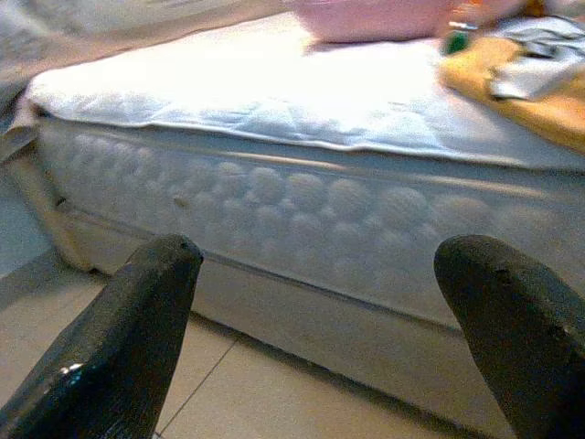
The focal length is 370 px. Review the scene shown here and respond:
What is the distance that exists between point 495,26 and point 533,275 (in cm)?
61.5

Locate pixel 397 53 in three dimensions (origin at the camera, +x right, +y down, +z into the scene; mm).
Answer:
(148, -227, 518)

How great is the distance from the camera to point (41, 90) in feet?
2.701

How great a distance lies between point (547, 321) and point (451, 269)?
0.031 metres

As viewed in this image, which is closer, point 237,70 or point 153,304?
point 153,304

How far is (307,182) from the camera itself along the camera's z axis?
49.3 cm

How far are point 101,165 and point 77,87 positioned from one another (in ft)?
0.582

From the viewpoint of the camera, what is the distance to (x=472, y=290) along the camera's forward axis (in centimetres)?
8.6

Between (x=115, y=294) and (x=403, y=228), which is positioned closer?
(x=115, y=294)

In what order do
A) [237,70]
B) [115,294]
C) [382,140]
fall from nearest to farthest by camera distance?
[115,294]
[382,140]
[237,70]

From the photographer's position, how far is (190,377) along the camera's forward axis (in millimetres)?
786

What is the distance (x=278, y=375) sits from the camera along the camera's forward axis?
753 millimetres

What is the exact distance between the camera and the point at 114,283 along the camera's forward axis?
73mm

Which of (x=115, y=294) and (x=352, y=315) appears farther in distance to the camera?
(x=352, y=315)

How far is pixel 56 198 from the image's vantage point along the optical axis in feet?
3.266

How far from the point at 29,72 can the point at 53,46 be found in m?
0.113

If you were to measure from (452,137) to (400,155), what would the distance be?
5.5 centimetres

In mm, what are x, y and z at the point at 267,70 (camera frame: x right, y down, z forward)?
(-36, -225, 577)

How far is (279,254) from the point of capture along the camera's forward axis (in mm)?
593

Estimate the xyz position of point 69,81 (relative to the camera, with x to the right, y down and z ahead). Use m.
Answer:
(-0.475, -0.290, 0.803)

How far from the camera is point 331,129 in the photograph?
0.452m

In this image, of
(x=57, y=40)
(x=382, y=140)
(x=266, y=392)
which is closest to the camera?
(x=382, y=140)

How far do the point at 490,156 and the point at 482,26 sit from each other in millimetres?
213
